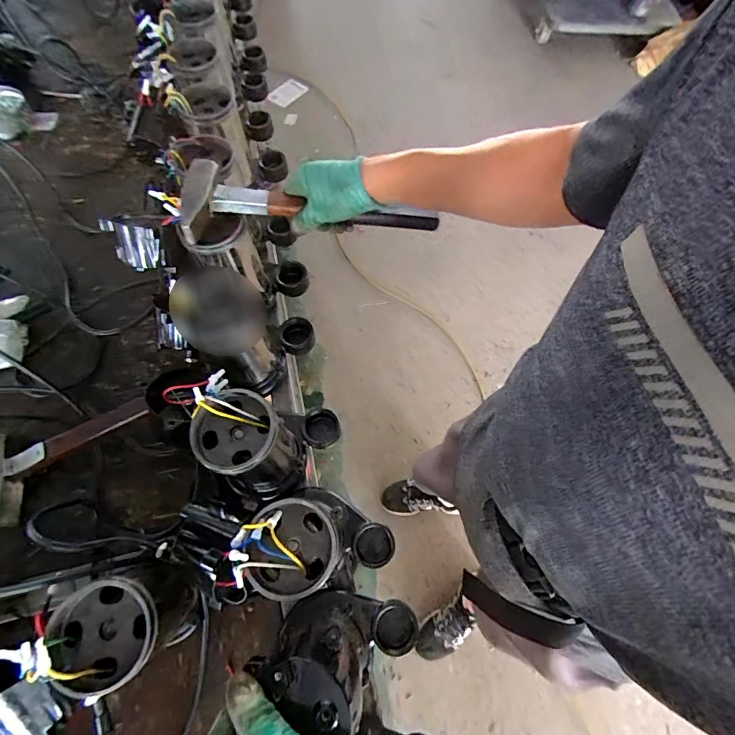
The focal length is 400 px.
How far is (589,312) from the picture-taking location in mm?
256

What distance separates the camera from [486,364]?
5.038 feet

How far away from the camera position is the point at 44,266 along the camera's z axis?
0.688 meters

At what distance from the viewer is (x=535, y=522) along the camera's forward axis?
0.320 meters

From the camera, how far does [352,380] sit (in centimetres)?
146.9

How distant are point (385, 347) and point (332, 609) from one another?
3.691 feet

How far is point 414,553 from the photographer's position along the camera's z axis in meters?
1.264

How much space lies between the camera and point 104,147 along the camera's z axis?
0.821 meters

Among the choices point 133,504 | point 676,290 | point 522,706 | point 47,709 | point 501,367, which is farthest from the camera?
point 501,367

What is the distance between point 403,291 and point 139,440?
4.255ft

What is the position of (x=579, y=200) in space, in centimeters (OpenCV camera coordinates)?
(18.8, -14.9, 35.7)

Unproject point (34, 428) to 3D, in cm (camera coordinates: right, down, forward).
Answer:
(-48.4, 8.9, 58.5)

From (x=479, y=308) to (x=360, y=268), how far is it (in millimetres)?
496

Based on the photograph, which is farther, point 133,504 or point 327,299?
point 327,299

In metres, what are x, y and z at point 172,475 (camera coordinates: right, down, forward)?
(-0.279, 0.155, 0.577)

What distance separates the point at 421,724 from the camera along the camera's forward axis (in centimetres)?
108.6

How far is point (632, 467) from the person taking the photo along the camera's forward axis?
221 mm

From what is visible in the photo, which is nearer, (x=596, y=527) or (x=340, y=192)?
(x=596, y=527)

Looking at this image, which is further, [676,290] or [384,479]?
[384,479]

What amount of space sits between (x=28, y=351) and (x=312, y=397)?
918 mm

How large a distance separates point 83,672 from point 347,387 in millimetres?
1134

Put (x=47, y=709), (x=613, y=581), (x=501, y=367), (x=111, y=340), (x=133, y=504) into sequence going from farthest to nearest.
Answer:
1. (x=501, y=367)
2. (x=111, y=340)
3. (x=133, y=504)
4. (x=47, y=709)
5. (x=613, y=581)

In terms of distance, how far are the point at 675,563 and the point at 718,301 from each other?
0.127 m
